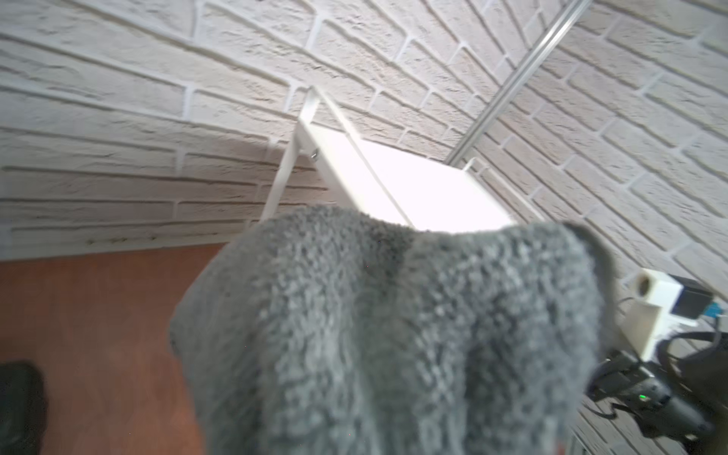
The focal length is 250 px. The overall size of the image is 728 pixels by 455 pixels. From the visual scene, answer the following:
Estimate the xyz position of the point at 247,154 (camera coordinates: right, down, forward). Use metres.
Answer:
(-0.193, -0.127, 0.439)

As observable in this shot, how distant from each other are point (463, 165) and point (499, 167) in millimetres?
105

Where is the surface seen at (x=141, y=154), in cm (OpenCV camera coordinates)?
(-30.4, -10.2, 35.5)

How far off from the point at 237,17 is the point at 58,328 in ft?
1.352

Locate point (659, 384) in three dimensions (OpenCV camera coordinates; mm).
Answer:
(338, 159, 285)

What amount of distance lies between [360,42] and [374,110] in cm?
12.3

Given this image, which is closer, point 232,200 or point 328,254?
point 328,254

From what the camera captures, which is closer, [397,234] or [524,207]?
[397,234]

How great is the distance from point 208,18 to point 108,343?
390 mm

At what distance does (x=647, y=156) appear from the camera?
542 millimetres

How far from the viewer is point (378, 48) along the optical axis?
43.0cm

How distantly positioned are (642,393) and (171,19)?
664 millimetres

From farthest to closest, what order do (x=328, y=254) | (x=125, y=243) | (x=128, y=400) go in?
(x=125, y=243) → (x=128, y=400) → (x=328, y=254)

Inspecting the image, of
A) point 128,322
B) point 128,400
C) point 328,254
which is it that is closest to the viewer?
point 328,254

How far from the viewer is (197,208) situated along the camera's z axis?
0.459 meters

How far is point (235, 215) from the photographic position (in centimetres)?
51.7

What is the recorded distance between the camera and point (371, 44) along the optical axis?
0.418 m

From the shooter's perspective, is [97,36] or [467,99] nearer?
[97,36]

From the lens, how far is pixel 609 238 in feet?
1.949

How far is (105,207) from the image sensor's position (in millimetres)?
376

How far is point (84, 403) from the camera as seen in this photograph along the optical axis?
0.912 ft

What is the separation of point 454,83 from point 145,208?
0.656m

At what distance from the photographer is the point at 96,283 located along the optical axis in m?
0.353
